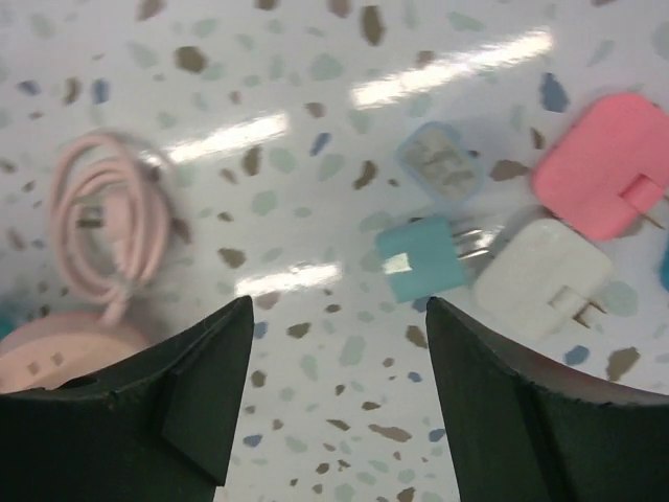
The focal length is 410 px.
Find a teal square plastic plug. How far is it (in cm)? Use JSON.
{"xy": [416, 251], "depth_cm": 22.7}
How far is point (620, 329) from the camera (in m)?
0.24
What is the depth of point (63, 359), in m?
0.25
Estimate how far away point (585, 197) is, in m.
0.21
